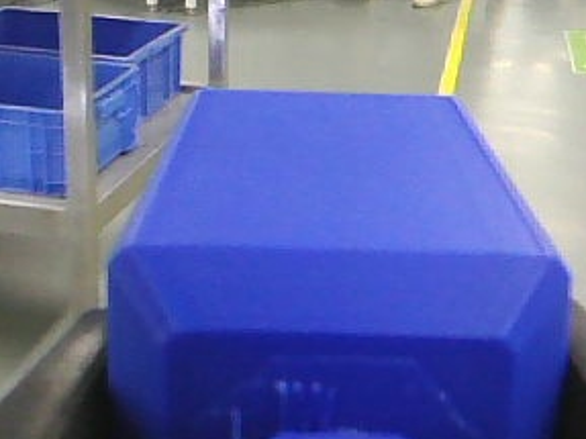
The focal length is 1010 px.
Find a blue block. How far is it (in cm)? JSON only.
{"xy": [333, 262], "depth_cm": 10.3}
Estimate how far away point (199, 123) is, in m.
0.143
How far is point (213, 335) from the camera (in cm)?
10.1
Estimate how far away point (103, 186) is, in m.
1.742
